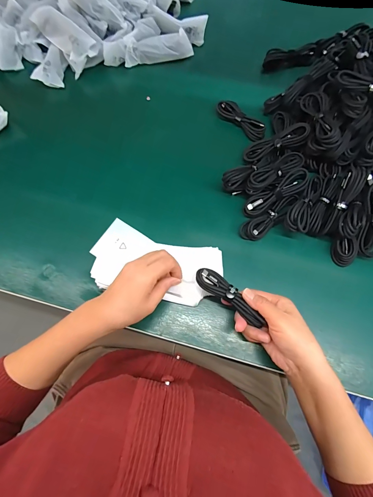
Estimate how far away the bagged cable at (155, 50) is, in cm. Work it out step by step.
Edges: (125, 58), (191, 45)
True size ≈ 14.4 cm
Size in pixels = √((191 - 125)² + (58 - 45)²) = 67 px
Focal length ≈ 260 px
Distance = focal length · true size / size in pixels = 260 · 14.4 / 67 = 55.9 cm
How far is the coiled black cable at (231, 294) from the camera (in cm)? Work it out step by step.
Edges: (197, 271), (267, 325)
True size ≈ 11.7 cm
Size in pixels = √((267 - 197)² + (325 - 271)²) = 88 px
Distance = focal length · true size / size in pixels = 260 · 11.7 / 88 = 34.6 cm
